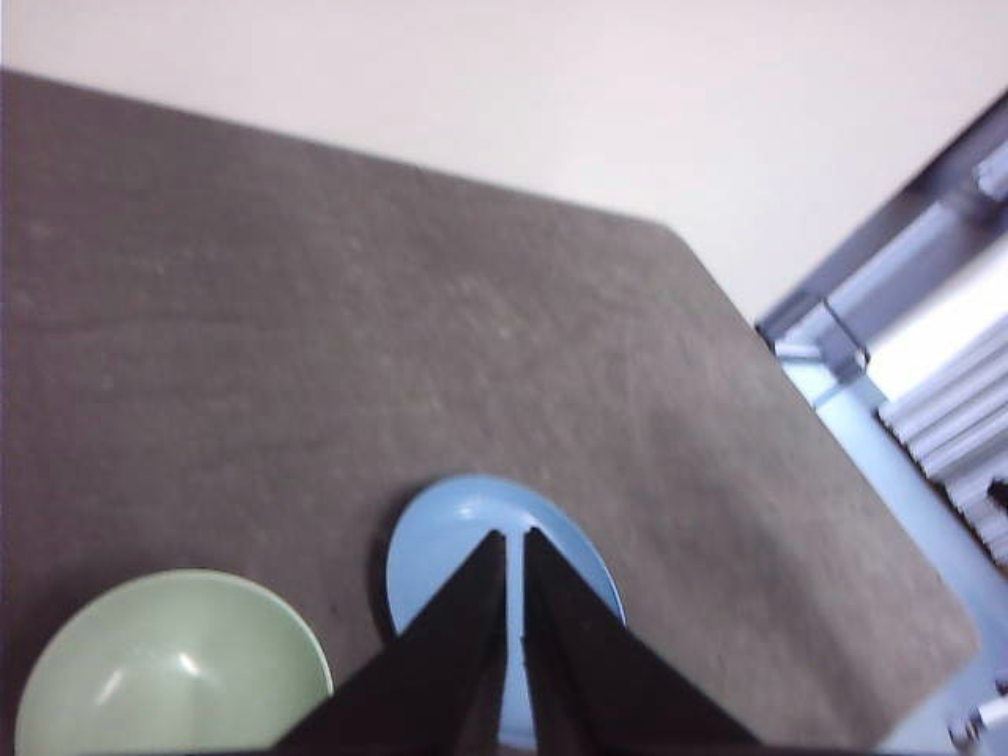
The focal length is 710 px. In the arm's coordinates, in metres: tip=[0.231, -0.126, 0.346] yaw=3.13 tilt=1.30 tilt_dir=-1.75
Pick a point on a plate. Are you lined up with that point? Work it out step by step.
Plate: at (435, 544)
Where the gripper would land, going straight down: below the picture
Offset right in the picture ~ 0.108 m
Offset up in the picture ~ 0.258 m
Picture right, in the arm's axes = (cos(yaw), sin(yaw)) = (cos(3.13), sin(3.13)) = (-1.000, 0.012)
Picture up, in the arm's axes = (-sin(yaw), cos(yaw)) = (-0.012, -1.000)
Move = offset right * picture right + offset up * picture up = 0.108 * (-1.000, 0.012) + 0.258 * (-0.012, -1.000) = (-0.111, -0.257) m
New position = tip + move = (0.231, -0.126) + (-0.111, -0.257) = (0.120, -0.383) m
Length of the move = sqrt((-0.111)**2 + (-0.257)**2) = 0.280 m
Lined up (within 0.02 m)? 0.280 >= 0.02, so no
